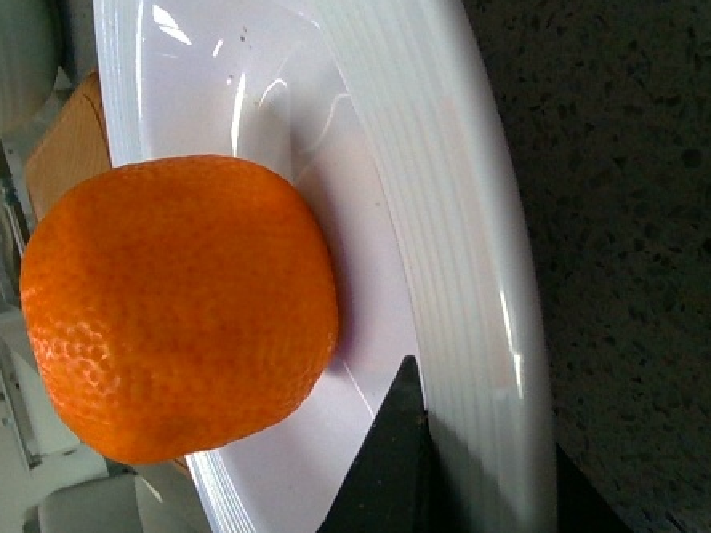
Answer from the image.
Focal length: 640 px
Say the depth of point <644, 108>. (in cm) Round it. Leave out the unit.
9
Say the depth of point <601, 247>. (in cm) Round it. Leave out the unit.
11
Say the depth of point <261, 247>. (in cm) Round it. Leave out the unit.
14
